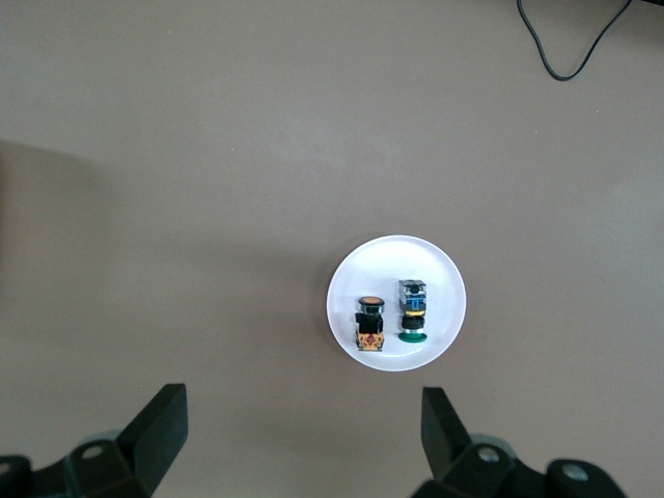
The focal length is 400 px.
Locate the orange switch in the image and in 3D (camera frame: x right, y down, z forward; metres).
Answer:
(370,323), at (0.047, 0.093, 0.518)

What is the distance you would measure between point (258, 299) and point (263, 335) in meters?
0.051

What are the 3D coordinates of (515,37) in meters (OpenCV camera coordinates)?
(0.230, -0.272, 0.507)

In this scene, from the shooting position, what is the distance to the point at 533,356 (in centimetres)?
56.3

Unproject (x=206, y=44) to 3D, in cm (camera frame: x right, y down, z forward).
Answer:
(-16.0, -26.0, 50.0)

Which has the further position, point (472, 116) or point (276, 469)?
point (276, 469)

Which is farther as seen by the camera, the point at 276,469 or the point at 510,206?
the point at 276,469

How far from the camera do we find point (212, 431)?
56.7cm

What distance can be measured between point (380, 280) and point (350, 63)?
0.282 m

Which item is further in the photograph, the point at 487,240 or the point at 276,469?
the point at 276,469

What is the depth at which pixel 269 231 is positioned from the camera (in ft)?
1.748

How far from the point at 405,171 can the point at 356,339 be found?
0.761ft

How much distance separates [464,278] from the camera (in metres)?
0.547

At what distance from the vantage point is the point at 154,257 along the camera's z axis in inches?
21.00

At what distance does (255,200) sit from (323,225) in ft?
0.309

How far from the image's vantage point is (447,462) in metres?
0.115

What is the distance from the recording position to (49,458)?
566 mm

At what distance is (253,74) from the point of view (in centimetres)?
50.6
